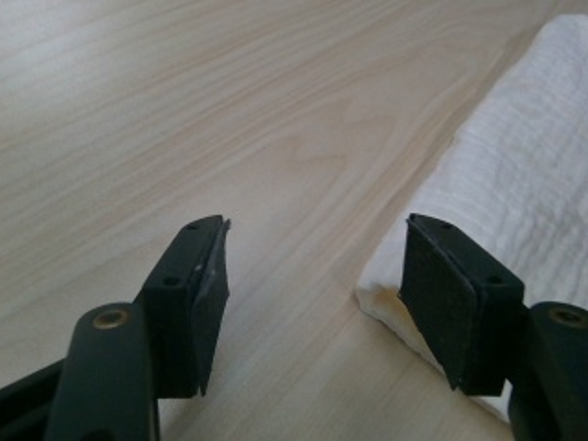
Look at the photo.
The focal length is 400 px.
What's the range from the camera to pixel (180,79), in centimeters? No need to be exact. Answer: 18
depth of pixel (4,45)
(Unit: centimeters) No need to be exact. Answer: 17
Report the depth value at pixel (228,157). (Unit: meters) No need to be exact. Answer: 0.16
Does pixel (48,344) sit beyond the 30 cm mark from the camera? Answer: no
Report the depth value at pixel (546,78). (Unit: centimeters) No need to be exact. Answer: 25
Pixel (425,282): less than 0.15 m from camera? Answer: yes
